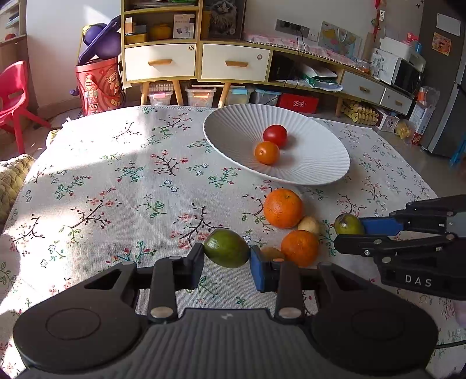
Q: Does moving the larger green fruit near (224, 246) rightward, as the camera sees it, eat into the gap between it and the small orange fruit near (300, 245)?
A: yes
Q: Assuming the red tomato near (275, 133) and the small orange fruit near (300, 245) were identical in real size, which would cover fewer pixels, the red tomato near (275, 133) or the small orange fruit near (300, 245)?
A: the red tomato
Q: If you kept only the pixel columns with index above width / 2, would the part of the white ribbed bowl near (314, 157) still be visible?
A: yes
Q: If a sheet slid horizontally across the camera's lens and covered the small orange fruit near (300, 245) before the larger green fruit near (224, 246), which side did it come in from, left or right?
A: right
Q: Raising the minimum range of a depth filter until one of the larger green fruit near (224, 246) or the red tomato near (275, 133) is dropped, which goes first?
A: the larger green fruit
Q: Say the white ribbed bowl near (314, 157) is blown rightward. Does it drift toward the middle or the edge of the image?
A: the edge
